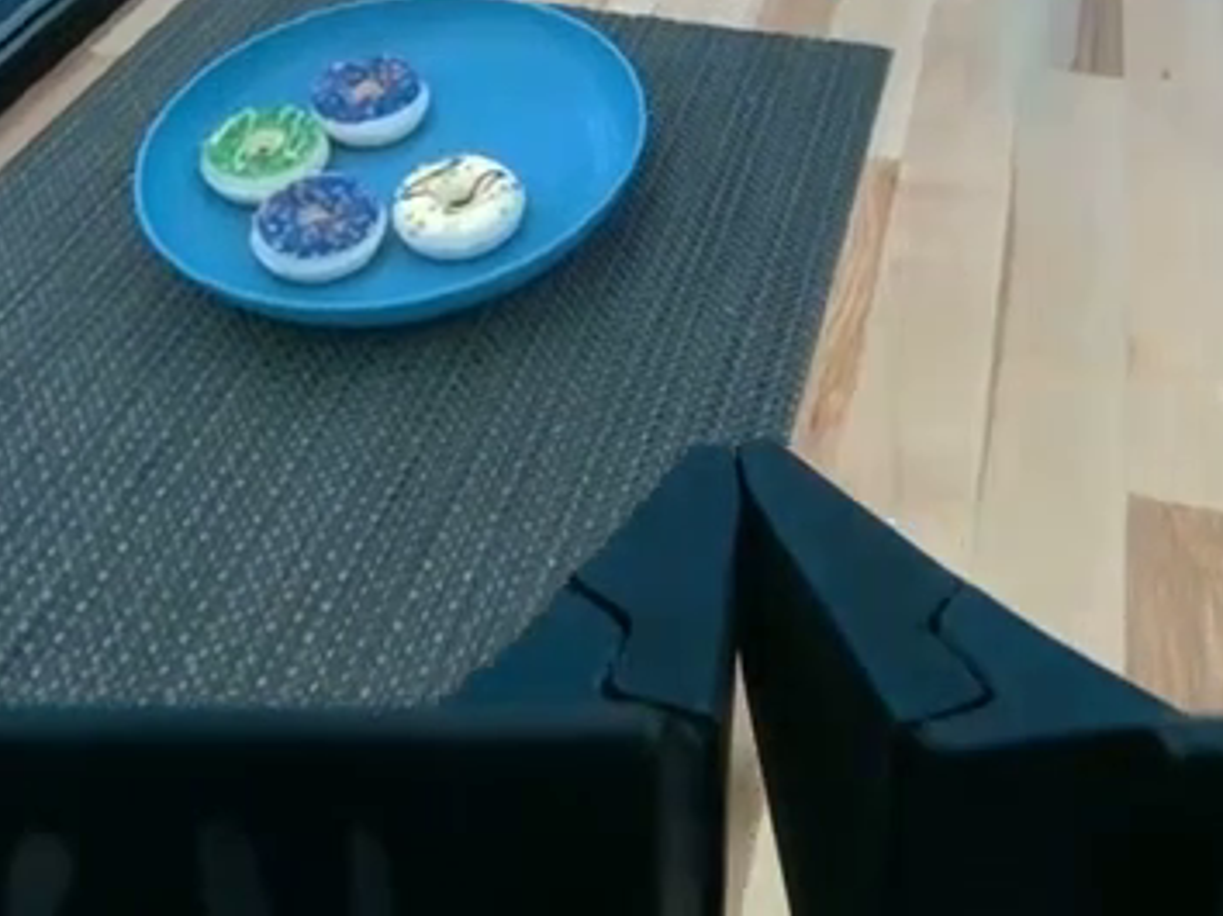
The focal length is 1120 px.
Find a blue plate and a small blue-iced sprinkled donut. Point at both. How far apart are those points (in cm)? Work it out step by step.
Blue plate: at (537, 84), depth ≈ 48.3 cm
Small blue-iced sprinkled donut: at (323, 222), depth ≈ 41.1 cm
Gap in the image plane ≈ 9.7 cm
Depth gap = 48.3 - 41.1 = 7.2 cm
Straight-line distance = √(gap in the image plane² + depth gap²) = √(9.7² + 7.2²) = 12.1 cm
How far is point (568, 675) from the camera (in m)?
0.063
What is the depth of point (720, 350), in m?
0.389
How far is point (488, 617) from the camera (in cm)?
32.0
